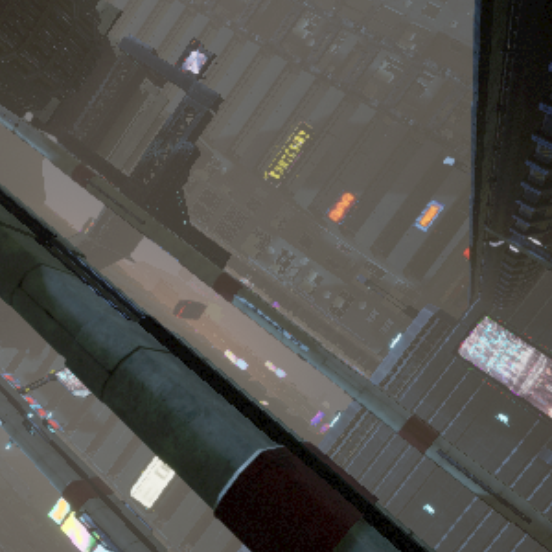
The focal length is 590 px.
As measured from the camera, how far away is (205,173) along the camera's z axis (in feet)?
177

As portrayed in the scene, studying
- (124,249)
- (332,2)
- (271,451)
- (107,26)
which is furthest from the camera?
(332,2)

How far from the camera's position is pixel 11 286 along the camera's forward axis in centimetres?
695

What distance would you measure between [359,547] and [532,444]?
28454 millimetres

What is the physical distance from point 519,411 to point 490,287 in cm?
737

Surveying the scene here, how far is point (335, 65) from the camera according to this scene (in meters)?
52.3

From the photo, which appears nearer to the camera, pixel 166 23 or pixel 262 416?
pixel 262 416

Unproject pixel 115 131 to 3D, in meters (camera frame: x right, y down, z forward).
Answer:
(-10.15, -8.82, 36.96)

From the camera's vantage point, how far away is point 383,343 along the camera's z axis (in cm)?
4449

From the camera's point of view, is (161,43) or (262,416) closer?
(262,416)

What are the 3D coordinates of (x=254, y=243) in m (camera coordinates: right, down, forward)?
(-1.94, -2.46, 49.37)

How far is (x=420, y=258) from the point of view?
43.8 metres

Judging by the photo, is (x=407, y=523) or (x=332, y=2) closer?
(x=407, y=523)

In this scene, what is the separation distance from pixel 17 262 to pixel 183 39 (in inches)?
2031

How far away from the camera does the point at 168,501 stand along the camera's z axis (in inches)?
1864

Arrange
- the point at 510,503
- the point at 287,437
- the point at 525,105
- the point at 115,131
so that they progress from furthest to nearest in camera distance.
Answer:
the point at 115,131, the point at 510,503, the point at 525,105, the point at 287,437

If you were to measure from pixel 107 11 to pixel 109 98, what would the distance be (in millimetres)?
7134

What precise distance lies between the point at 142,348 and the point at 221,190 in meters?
47.6

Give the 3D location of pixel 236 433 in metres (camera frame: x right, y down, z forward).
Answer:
(-0.42, 1.61, 5.83)

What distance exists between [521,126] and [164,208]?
16.7 metres

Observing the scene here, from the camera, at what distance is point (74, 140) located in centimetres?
2858

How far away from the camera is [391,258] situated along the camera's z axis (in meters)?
44.2

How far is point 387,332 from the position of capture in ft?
145
